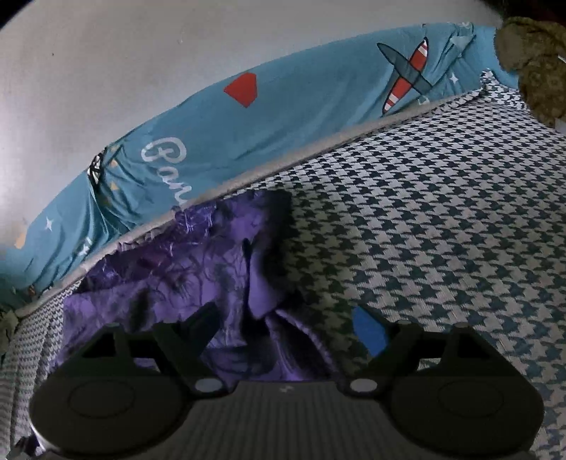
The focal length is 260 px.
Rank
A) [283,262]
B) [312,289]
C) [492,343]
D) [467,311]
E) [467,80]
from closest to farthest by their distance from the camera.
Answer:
[492,343], [467,311], [312,289], [283,262], [467,80]

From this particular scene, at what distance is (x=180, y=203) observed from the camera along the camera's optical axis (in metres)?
0.450

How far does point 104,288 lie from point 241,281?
0.958ft

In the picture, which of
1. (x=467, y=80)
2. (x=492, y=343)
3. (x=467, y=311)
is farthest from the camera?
(x=467, y=80)

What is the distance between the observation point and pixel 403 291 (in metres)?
0.208

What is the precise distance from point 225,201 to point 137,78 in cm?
34.0

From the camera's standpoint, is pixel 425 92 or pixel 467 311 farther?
pixel 425 92

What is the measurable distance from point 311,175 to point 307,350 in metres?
0.256

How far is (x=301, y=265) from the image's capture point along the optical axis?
0.271 meters

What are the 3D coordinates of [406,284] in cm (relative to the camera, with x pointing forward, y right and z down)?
(21.1, 10.5, 3.4)

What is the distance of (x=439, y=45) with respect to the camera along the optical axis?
0.348m

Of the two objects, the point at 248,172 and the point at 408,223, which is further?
the point at 248,172

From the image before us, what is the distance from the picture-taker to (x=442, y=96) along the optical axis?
0.396 m

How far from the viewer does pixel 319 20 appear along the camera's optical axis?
38.0 cm

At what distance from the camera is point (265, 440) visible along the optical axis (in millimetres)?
39

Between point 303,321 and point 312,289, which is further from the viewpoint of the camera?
point 312,289

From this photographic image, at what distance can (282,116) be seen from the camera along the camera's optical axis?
40.7 cm

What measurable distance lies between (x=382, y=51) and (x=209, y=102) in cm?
32.7

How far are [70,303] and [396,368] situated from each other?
503mm

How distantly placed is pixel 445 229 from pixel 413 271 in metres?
0.061

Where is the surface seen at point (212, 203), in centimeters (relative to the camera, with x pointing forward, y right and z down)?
(37.6, -10.7, -6.1)

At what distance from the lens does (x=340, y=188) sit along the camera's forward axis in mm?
328

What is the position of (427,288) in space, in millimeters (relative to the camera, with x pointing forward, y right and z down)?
(200, 121, 37)
